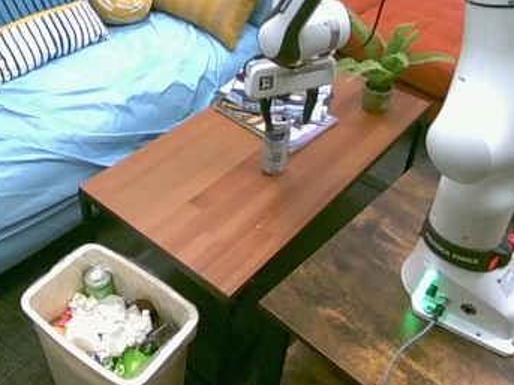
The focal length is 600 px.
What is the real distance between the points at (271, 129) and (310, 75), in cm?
14.7
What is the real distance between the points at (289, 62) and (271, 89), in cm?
18.7
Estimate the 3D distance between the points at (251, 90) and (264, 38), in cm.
18.8
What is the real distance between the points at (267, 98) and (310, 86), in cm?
9.7
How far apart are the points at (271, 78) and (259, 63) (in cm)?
4.2
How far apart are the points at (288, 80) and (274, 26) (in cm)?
22.7
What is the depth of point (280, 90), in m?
1.25
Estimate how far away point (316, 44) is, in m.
1.06
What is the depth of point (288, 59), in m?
1.04
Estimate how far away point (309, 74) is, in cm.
124.5
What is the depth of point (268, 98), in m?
1.25
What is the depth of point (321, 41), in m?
1.06
